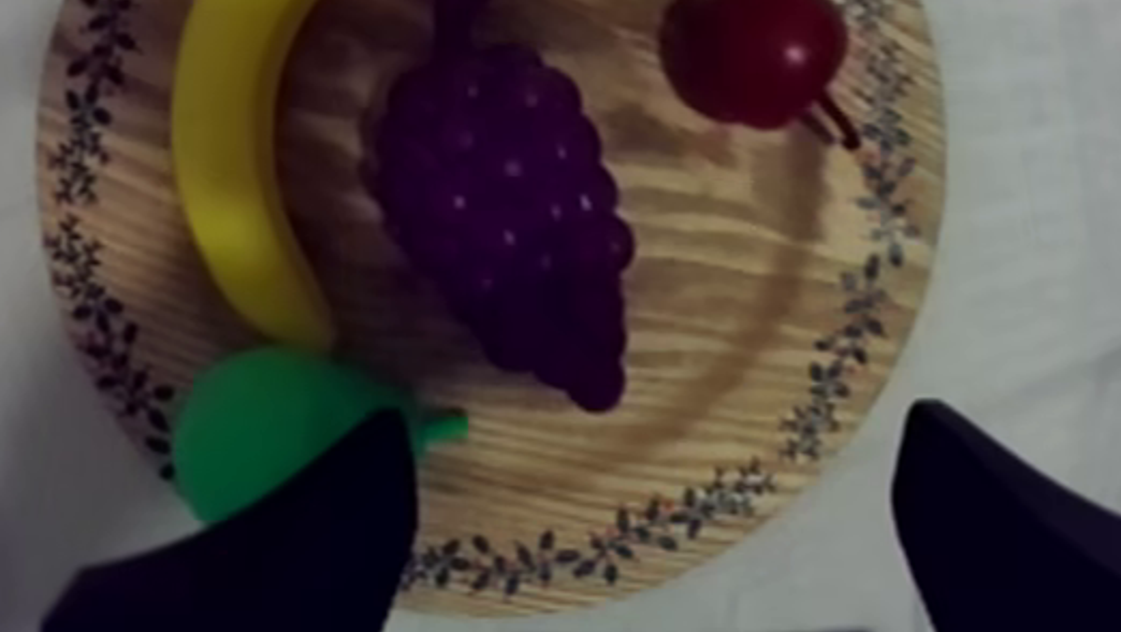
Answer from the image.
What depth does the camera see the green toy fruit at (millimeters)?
Roughly 207 mm from the viewpoint.

